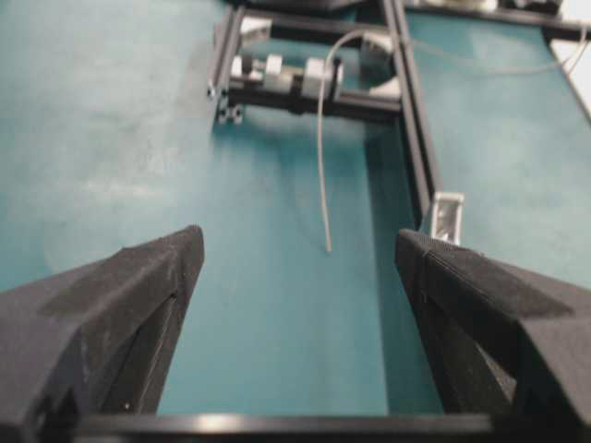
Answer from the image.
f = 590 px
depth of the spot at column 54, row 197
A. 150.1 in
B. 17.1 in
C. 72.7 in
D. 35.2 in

B

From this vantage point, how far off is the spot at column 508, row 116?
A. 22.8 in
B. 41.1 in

A

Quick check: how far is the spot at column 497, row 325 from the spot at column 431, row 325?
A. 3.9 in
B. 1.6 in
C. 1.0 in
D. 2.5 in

B

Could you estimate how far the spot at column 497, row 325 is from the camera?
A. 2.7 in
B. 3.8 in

B

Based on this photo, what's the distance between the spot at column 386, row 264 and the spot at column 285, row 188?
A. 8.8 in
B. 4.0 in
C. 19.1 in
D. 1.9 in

B

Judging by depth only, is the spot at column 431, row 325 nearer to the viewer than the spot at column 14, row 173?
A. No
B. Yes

B

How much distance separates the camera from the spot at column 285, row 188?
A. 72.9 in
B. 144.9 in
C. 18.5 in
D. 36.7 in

C

